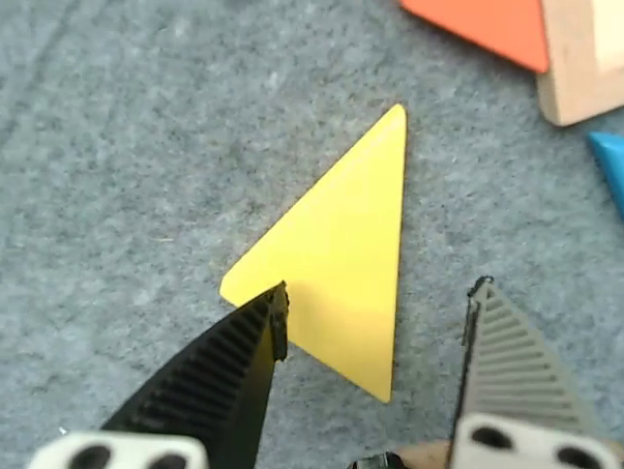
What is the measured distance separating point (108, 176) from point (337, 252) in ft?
0.20

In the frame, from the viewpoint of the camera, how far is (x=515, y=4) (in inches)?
3.58

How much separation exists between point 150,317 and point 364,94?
0.09 meters

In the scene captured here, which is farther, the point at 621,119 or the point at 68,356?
the point at 68,356

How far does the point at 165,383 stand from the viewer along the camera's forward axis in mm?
89

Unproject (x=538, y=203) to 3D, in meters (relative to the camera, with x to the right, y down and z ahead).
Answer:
(0.060, -0.008, 0.124)

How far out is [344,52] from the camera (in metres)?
0.10

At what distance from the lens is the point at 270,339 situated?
0.11m

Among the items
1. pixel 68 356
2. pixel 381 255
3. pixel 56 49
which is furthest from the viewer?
pixel 68 356

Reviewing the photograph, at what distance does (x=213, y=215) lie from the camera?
12.2 cm

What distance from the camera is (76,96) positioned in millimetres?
105

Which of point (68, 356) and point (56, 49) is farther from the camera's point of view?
point (68, 356)

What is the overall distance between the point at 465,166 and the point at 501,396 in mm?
57

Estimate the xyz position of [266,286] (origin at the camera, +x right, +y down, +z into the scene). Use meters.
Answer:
(-0.013, 0.014, 0.129)

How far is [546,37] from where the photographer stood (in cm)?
9.4

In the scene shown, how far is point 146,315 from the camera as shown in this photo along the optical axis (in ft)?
0.45

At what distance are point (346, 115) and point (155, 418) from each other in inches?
2.95

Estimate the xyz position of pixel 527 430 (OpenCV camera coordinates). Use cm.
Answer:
(3.4, 3.1, 7.4)

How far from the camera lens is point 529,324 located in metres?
0.10

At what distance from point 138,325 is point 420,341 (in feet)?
0.28

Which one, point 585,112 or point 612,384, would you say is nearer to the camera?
point 585,112

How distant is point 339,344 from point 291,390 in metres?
0.03

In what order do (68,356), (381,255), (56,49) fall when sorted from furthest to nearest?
1. (68,356)
2. (381,255)
3. (56,49)
